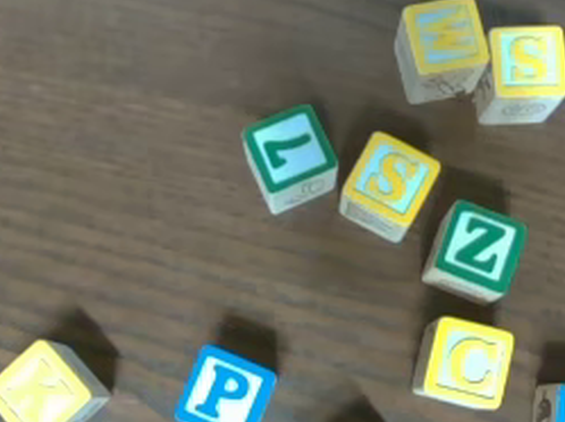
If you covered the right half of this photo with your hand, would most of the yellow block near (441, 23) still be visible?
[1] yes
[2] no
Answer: [2]
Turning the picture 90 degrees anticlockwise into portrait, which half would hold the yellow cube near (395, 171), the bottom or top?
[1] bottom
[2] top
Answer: [2]
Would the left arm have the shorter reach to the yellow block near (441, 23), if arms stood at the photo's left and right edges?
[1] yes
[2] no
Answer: [2]
